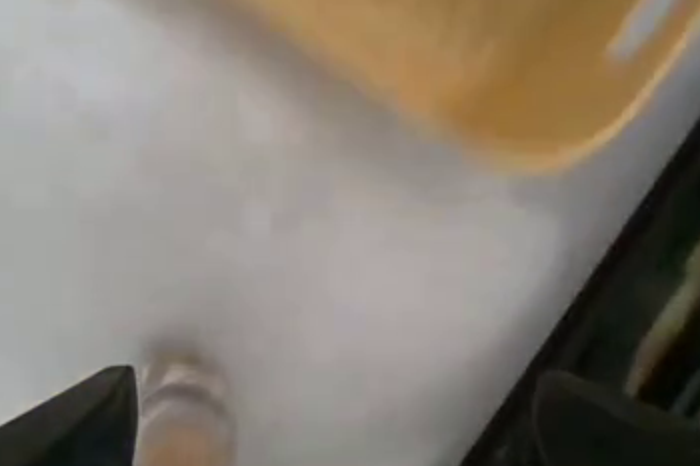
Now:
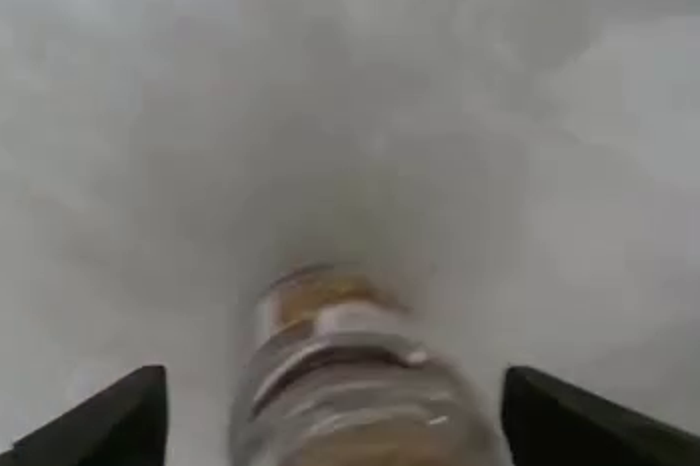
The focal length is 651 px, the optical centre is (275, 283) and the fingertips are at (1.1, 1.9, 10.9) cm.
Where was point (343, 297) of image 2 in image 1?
[182, 360]
